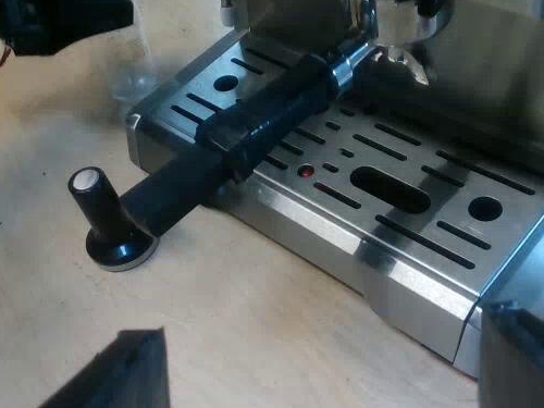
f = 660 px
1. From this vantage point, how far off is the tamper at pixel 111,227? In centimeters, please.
46.3cm
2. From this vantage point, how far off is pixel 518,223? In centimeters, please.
36.6cm
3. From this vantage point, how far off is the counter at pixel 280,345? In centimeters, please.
41.1cm
